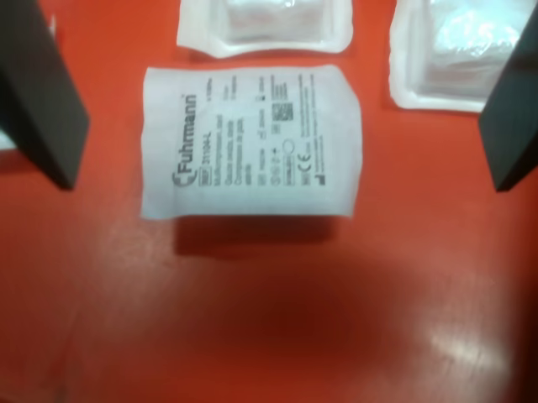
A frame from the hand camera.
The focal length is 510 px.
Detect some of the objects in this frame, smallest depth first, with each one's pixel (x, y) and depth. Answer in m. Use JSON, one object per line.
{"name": "white gauze packet", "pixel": [273, 140], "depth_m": 0.200}
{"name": "white gauze packet", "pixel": [447, 54], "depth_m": 0.218}
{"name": "white gauze packet", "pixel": [218, 28], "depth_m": 0.252}

